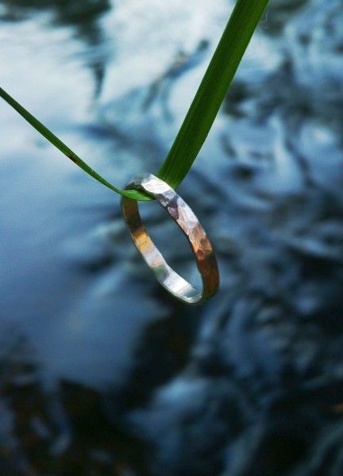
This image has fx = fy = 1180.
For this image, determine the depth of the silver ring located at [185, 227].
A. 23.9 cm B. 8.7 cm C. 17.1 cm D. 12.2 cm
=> C. 17.1 cm
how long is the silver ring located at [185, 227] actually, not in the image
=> 2.0 cm.
